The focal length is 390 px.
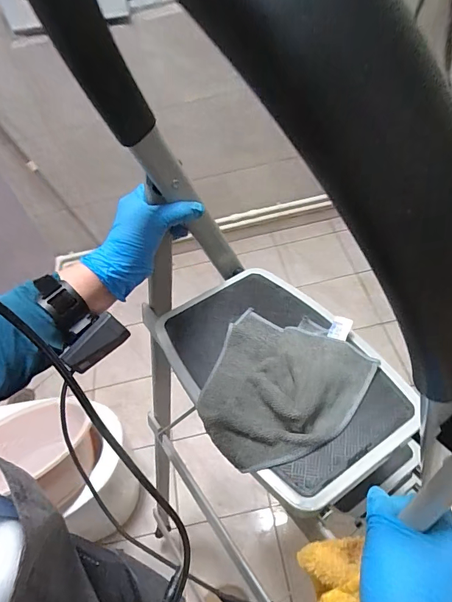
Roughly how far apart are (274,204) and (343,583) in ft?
6.161

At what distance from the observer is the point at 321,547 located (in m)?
0.297

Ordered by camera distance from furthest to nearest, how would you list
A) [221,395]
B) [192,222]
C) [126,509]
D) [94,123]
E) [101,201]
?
[101,201]
[94,123]
[126,509]
[192,222]
[221,395]

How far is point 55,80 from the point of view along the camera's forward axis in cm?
142.4

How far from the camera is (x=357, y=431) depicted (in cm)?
35.8

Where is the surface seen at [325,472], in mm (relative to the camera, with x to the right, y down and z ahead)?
(91, 158, 334)

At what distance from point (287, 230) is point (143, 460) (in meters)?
1.353

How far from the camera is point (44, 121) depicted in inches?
61.35

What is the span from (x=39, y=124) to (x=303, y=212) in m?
1.173

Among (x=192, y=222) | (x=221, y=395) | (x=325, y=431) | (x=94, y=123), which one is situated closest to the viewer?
(x=325, y=431)

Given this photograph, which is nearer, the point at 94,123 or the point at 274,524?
the point at 274,524

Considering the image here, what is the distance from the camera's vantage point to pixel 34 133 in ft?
5.200

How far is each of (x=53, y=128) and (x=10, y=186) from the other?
10.68 inches

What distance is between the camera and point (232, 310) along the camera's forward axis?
1.627 ft

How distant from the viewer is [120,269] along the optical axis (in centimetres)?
43.1

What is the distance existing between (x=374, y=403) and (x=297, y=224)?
5.805 feet

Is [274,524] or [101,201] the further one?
[101,201]

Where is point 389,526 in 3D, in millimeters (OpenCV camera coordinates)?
(116, 160, 250)

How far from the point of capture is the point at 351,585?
25.2cm

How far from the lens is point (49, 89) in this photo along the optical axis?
146.6 centimetres

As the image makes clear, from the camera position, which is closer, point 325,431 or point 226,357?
point 325,431

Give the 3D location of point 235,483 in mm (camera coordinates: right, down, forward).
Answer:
(32, 609, 1216)

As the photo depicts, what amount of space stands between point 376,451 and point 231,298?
0.258m
